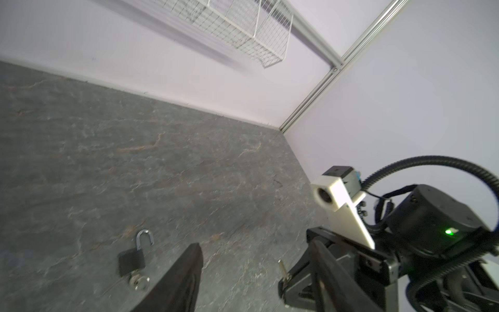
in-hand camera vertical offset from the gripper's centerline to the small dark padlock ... 17.8cm down
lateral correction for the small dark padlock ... left
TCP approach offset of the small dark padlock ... 12.2cm
